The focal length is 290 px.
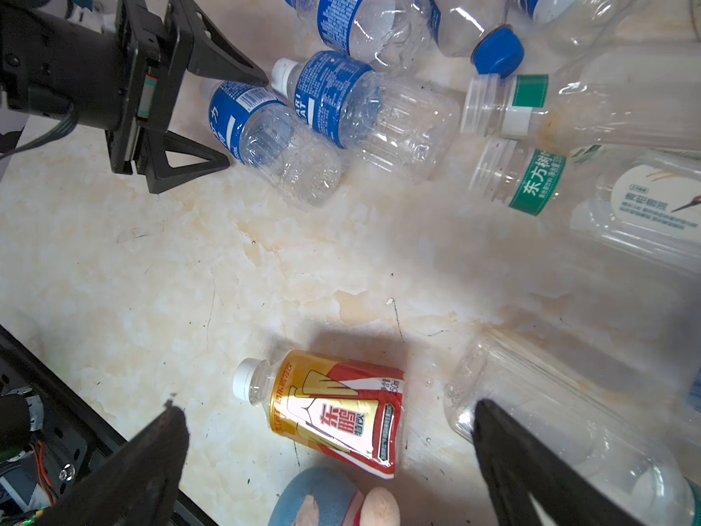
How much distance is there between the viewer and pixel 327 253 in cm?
27.1

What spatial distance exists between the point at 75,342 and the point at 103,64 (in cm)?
30.8

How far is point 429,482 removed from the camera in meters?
0.235

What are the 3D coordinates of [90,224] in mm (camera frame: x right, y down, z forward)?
(-323, -45, 340)

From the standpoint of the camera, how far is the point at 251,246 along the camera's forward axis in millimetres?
289

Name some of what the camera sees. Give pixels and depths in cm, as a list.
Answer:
- amber bottle (335,409): 19.9 cm

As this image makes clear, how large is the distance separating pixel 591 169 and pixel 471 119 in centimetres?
8.0

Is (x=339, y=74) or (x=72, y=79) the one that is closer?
(x=72, y=79)

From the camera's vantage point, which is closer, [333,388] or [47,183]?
[333,388]

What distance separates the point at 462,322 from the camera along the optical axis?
0.790ft

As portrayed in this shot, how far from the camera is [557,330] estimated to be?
0.227m

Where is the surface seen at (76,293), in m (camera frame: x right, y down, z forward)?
(-0.331, 0.034, 0.333)

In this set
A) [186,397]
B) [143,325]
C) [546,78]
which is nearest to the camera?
[546,78]

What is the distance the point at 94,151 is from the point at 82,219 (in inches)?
3.36

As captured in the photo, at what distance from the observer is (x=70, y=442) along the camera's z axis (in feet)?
0.977

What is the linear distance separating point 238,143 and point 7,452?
14.52 inches

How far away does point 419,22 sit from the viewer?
0.745ft

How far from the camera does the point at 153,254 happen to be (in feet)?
1.031
